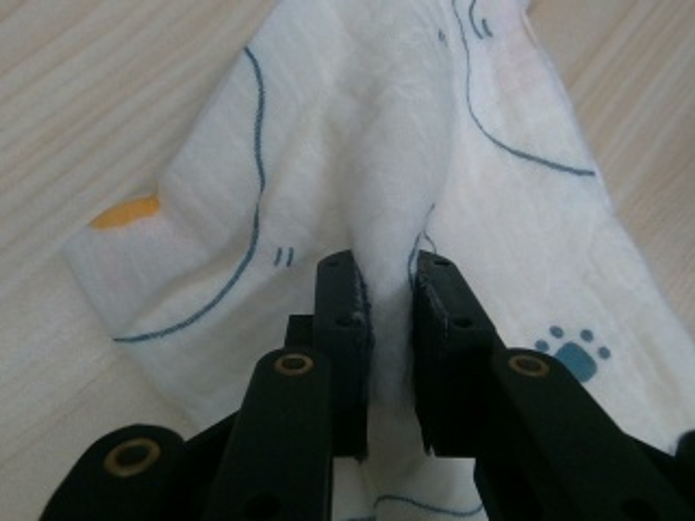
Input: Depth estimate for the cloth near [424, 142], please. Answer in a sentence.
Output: That's 102 mm.
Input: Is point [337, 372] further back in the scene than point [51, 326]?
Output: No.
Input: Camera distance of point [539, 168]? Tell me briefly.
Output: Maybe 116 mm.
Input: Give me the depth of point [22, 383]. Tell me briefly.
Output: 112 mm or so.
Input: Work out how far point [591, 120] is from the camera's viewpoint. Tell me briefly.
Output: Approximately 147 mm.
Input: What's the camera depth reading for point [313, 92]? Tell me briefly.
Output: Estimated at 111 mm.
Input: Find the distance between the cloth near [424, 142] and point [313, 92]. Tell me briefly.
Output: About 30 mm, straight-line.
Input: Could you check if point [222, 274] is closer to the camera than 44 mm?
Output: No.
